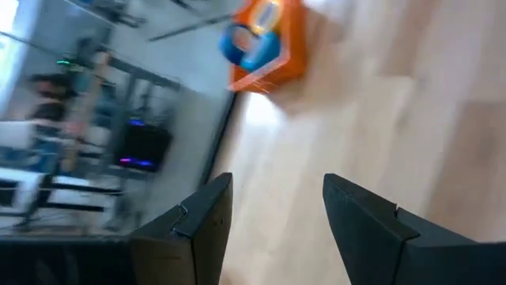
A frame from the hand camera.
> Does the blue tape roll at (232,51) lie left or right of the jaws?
left
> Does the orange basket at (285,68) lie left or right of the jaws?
right
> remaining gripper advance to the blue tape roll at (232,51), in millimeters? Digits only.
303
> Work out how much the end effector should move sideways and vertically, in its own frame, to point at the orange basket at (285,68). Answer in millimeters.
28 right / 36 up
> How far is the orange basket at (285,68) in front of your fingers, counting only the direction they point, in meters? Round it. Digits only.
0.24
